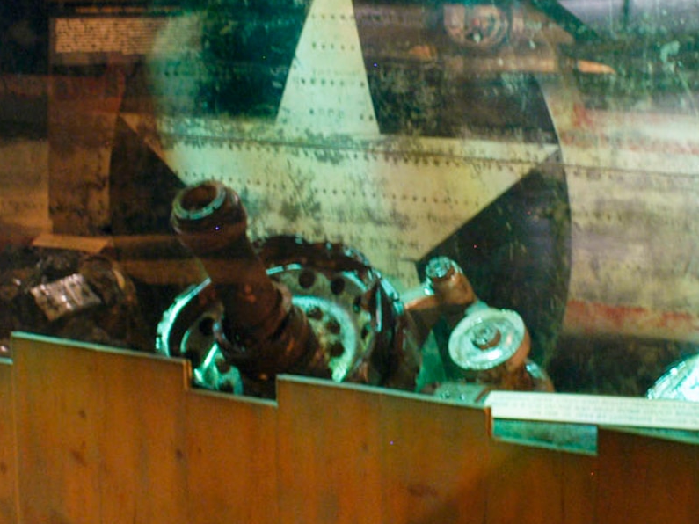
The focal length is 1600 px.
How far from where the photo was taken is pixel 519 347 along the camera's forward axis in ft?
8.25

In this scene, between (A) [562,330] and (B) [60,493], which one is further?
(B) [60,493]

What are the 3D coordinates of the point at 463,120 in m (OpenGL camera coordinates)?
(0.18, 0.22, -2.51)

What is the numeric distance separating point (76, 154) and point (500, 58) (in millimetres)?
844

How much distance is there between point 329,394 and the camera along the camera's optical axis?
2595mm

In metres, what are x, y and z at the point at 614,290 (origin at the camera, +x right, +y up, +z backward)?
(0.41, -0.04, -2.44)

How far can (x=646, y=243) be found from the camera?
2401mm

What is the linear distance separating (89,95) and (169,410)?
576mm

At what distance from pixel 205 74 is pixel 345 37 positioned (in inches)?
11.1

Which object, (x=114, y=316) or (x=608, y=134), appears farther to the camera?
(x=114, y=316)

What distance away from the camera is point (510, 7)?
7.95ft

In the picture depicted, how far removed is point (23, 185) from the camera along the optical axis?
2.94 m

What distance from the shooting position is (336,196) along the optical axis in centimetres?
264

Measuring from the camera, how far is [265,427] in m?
2.67

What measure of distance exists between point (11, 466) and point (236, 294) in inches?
23.6

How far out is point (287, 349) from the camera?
2.71m

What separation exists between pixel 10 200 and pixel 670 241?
1.25m

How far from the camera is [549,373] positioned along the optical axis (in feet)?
8.19

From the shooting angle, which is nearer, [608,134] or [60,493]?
[608,134]

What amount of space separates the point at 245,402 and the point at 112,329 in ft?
1.11

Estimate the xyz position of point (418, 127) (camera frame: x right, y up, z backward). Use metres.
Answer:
(0.11, 0.22, -2.55)
